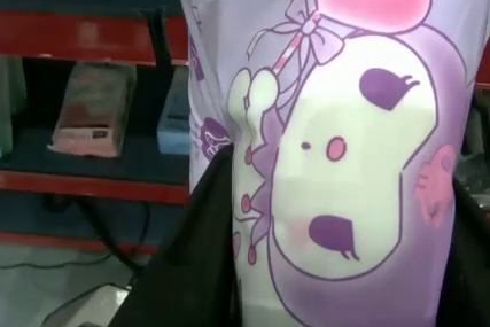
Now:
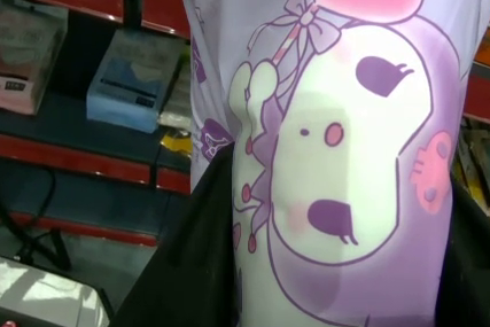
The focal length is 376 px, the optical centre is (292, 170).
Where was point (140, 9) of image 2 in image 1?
[167, 50]
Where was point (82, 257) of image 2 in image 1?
hidden
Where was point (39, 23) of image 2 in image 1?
[113, 75]
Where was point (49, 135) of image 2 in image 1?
[132, 173]
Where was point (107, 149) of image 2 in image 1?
[181, 179]
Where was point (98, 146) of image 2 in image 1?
[173, 177]
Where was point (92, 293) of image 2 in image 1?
hidden
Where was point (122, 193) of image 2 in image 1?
hidden
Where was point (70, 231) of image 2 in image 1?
hidden
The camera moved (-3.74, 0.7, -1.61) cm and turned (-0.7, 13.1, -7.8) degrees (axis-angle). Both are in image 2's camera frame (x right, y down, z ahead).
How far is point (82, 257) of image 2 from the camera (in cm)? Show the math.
Same point in image 1: hidden, so can't triangulate
Estimated depth ≈ 103.5 cm
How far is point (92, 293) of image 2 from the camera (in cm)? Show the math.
Same point in image 1: hidden, so can't triangulate
Estimated depth ≈ 82.5 cm
